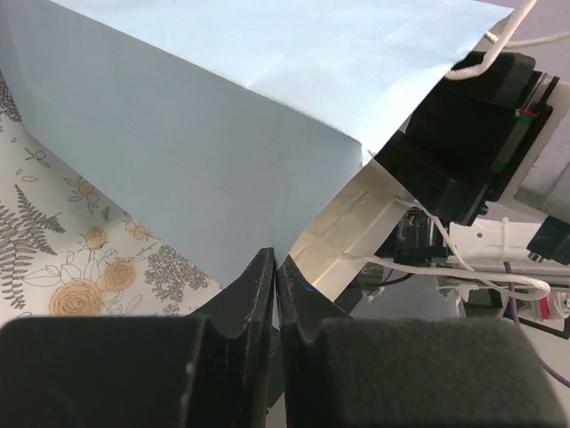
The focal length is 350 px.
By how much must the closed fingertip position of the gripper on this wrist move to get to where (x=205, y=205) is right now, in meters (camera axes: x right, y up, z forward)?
(-0.030, 0.023, 0.002)

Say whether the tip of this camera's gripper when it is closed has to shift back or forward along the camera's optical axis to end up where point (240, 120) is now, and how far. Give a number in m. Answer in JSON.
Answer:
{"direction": "back", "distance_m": 0.030}

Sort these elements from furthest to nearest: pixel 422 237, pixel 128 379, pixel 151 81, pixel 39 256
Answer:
pixel 422 237 → pixel 39 256 → pixel 151 81 → pixel 128 379

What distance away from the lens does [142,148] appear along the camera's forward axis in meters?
0.164

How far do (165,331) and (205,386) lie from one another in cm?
1.3

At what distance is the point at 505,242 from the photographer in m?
0.445

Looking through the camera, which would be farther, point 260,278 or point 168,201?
point 168,201

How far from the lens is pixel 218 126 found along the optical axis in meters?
0.127

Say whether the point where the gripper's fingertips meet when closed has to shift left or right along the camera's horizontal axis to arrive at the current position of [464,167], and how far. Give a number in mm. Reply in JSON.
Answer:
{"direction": "right", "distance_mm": 100}

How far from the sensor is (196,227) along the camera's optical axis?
0.534 ft

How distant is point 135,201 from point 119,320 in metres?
0.172

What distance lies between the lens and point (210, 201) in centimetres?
14.8

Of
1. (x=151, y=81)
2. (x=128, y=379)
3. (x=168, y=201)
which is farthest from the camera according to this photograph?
(x=168, y=201)

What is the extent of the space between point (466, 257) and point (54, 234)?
0.473 metres

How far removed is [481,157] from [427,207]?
3.5 cm

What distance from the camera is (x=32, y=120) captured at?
254 mm

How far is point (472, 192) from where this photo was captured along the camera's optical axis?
17.8cm

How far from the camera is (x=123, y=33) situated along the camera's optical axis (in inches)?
5.46

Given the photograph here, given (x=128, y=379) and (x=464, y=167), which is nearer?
(x=128, y=379)

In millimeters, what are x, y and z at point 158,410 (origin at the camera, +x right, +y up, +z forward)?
(-11, -17, 31)

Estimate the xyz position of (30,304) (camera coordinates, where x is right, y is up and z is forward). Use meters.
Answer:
(-0.192, -0.068, 0.268)

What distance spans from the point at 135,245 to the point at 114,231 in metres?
0.024

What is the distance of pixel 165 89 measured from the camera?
137 millimetres

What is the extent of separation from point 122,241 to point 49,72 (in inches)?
6.30

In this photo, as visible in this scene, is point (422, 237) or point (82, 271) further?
point (422, 237)

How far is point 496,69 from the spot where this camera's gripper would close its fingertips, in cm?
13.3

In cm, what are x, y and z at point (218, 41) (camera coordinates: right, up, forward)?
(-2.2, 6.6, 13.1)
